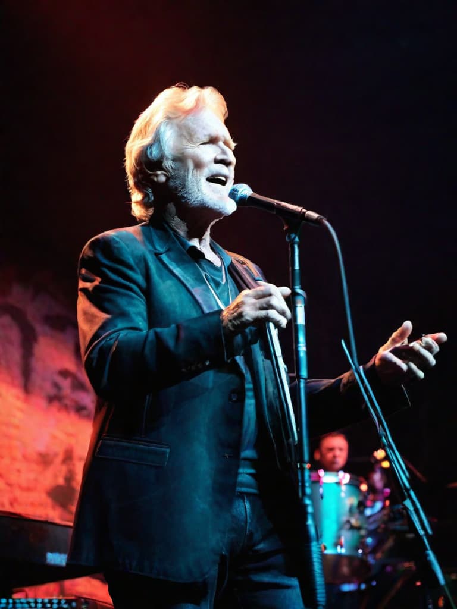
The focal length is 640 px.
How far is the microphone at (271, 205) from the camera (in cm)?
203.8
